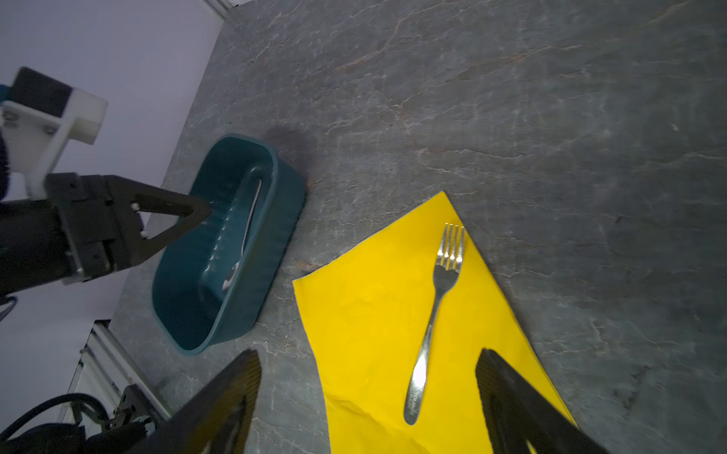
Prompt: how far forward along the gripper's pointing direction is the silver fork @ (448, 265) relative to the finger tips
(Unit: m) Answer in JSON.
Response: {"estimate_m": 0.130}

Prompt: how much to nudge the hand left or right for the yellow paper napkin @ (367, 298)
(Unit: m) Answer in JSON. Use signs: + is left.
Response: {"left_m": -0.003}

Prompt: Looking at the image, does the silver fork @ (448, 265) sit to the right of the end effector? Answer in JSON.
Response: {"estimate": true}

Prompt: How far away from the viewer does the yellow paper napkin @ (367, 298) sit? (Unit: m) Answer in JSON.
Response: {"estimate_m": 0.265}

